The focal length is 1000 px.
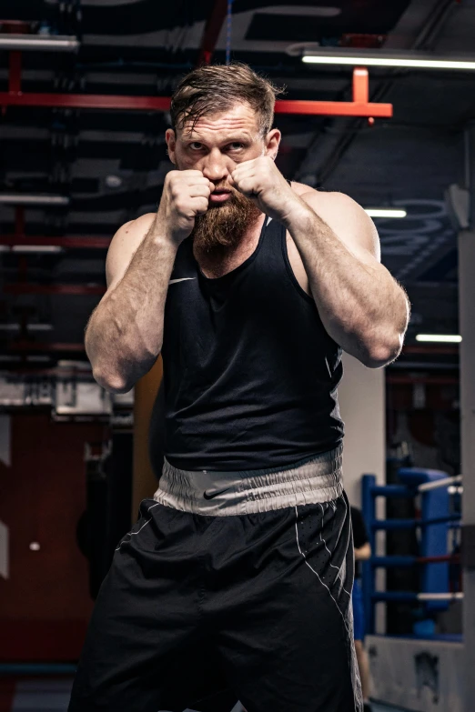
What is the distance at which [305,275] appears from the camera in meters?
1.72

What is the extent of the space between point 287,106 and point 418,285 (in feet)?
21.6

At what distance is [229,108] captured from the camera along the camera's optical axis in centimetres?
176

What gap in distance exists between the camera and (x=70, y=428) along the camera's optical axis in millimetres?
16078

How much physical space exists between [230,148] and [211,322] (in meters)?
0.30

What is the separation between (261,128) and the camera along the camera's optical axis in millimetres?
1792

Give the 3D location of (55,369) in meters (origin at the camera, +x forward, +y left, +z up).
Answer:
(15.20, 2.77, -0.21)

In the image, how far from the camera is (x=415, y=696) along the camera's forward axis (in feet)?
23.6

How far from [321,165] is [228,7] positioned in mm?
3172

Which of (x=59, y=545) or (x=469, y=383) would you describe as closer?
(x=469, y=383)

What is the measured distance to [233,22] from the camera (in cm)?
590

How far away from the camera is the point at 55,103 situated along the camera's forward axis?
212 inches

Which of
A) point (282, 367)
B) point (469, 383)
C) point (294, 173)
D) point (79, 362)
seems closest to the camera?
point (282, 367)

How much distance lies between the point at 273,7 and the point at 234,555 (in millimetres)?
4685

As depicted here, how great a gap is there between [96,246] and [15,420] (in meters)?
8.43

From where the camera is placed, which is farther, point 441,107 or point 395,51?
point 441,107

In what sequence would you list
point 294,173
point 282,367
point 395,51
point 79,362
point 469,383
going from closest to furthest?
1. point 282,367
2. point 395,51
3. point 469,383
4. point 294,173
5. point 79,362

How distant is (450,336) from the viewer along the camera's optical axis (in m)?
13.4

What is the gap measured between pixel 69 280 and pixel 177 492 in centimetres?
949

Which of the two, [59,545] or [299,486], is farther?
[59,545]

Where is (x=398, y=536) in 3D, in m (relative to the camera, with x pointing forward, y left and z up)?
(8.95, -1.43, -1.62)

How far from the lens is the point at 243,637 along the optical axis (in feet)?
5.39

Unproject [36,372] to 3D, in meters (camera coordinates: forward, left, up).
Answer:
(15.04, 3.01, -0.25)
